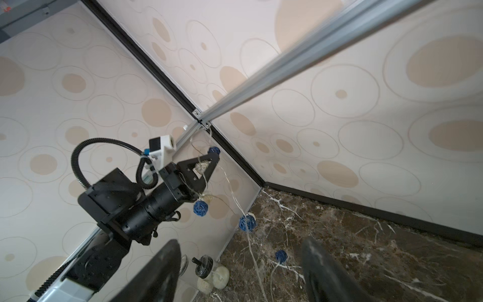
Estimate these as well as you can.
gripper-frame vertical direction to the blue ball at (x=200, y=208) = down
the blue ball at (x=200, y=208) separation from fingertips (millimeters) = 266
